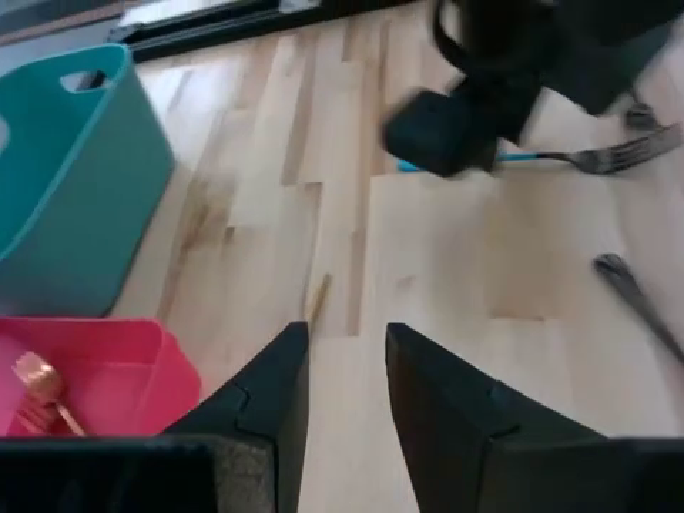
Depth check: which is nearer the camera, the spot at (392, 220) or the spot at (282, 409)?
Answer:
The spot at (282, 409)
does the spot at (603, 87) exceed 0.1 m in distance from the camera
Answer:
Yes
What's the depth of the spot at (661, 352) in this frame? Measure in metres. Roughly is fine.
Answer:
Approximately 0.28 m
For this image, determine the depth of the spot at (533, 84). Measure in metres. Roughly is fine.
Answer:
Approximately 0.28 m
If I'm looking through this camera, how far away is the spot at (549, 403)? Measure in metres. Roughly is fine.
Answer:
Approximately 0.28 m
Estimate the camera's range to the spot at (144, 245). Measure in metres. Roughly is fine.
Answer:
Approximately 0.43 m
